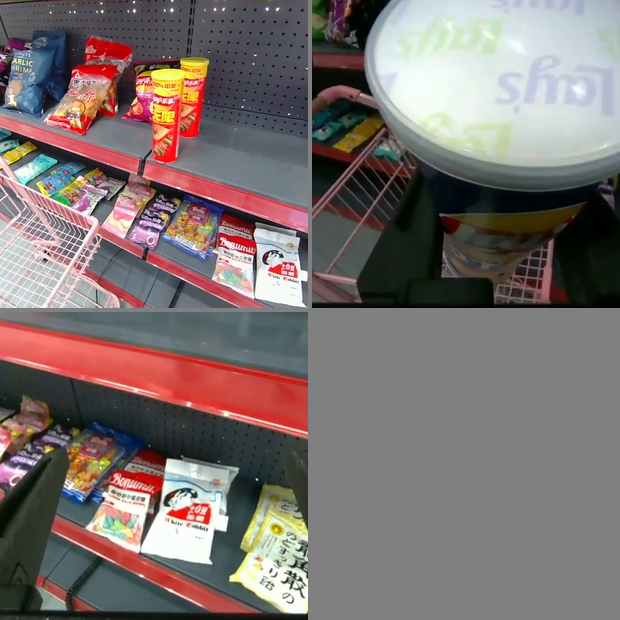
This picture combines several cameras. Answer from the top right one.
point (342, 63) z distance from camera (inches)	32
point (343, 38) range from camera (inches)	31
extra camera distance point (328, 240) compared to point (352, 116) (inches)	9
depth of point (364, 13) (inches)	30
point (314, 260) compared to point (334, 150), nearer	point (334, 150)
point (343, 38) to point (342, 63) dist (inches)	3
